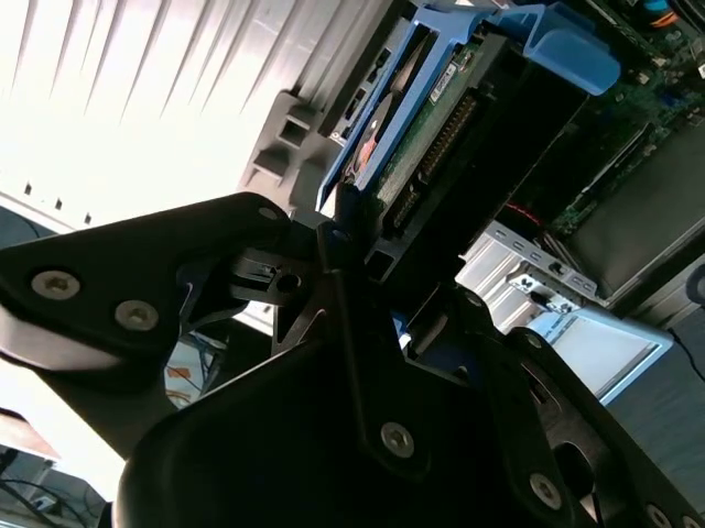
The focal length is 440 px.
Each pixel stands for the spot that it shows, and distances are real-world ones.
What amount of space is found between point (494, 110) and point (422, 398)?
71 millimetres

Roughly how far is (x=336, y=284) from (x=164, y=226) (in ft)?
0.127

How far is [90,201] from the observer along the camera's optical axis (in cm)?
58.1

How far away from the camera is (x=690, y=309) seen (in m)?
0.645

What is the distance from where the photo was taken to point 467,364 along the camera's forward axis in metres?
0.100

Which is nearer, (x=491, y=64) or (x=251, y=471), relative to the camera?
(x=251, y=471)

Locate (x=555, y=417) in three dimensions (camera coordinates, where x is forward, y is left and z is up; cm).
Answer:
(10.4, -4.9, -3.7)

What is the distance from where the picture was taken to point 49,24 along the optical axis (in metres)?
0.469

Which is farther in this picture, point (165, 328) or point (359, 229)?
point (359, 229)

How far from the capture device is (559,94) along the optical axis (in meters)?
0.103

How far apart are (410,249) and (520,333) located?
0.039m

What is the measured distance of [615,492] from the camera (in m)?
0.088

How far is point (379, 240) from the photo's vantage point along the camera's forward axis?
0.124 m

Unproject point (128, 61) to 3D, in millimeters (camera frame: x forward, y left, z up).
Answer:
(486, 251, 226)

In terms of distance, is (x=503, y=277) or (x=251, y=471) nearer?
(x=251, y=471)

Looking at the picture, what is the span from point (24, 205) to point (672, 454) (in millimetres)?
2861

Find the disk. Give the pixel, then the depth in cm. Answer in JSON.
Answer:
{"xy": [429, 116], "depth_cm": 13.3}

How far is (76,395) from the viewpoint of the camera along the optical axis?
67mm
